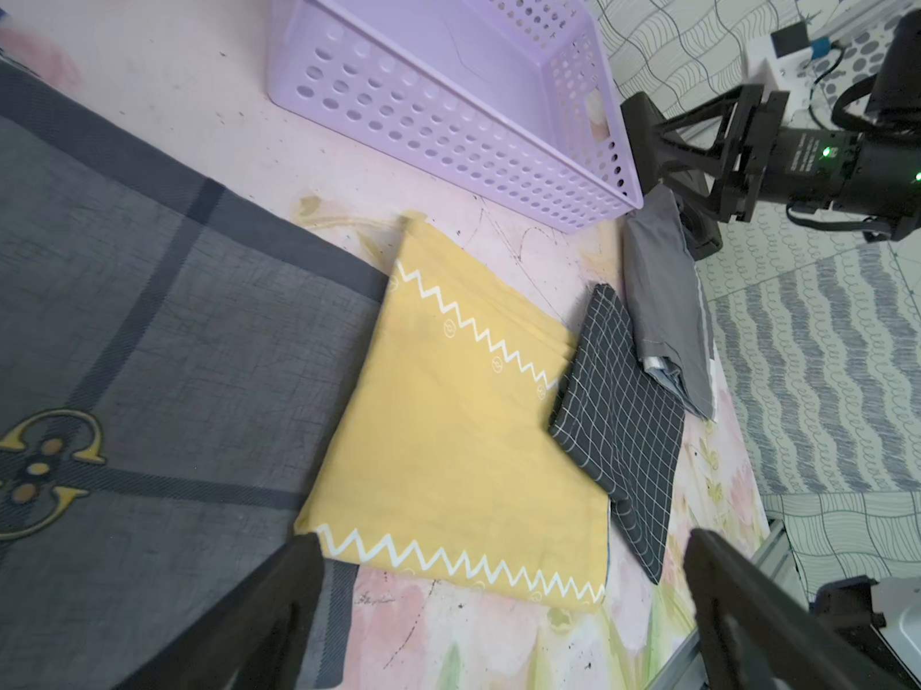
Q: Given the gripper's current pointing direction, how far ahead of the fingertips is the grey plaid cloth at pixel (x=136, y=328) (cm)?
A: 8.1
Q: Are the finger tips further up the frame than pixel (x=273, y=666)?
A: yes
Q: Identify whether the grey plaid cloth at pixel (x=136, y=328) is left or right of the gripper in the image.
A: left
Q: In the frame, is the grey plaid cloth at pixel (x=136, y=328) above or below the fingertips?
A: above
